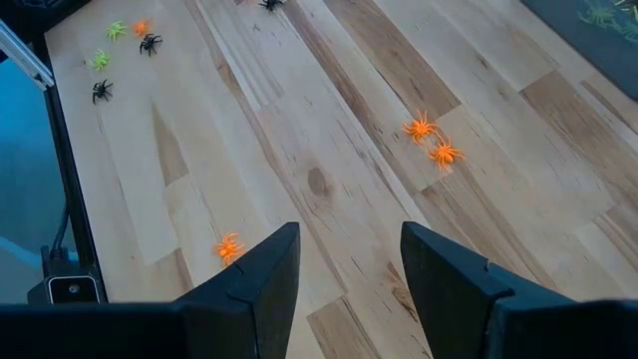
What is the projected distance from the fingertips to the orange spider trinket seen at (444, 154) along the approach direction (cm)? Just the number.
18.5
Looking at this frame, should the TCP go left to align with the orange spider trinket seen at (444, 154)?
nope
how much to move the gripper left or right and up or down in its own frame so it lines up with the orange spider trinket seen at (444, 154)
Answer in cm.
right: 9.7 and down: 2.5
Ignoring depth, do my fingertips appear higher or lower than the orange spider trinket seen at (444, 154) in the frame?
lower
